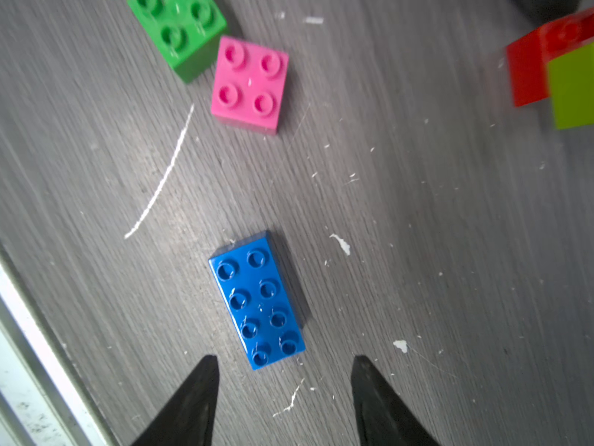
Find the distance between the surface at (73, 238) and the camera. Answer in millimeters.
137 millimeters

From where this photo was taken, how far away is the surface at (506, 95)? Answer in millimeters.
141 millimeters

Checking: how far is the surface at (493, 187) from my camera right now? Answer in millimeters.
148 millimeters

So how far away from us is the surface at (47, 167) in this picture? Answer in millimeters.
131 millimeters

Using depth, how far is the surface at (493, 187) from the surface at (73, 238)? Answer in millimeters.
241 millimeters

